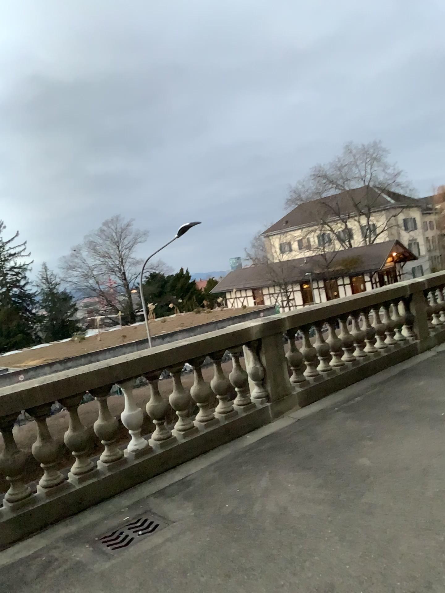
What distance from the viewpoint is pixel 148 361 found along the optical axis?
437 cm

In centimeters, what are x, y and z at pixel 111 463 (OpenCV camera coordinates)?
(-92, 145, 410)

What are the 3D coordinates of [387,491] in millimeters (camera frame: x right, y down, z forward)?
(1083, 1316, 3209)

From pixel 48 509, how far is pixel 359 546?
2.30 metres

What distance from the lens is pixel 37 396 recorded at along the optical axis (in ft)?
12.2

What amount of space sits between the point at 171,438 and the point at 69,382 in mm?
1170

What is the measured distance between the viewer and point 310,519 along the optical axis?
3047 millimetres

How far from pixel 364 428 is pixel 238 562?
213cm

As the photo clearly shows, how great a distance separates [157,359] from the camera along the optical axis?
4434 mm

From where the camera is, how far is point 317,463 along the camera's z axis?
3893 millimetres

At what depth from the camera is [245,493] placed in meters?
3.63

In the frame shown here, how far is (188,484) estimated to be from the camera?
13.2 ft

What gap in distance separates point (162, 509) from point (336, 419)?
6.70 ft

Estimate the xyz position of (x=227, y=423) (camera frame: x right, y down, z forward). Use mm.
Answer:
(58, 1349, 4941)

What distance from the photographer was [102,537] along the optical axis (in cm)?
337

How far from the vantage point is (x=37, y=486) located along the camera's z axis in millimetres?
3715
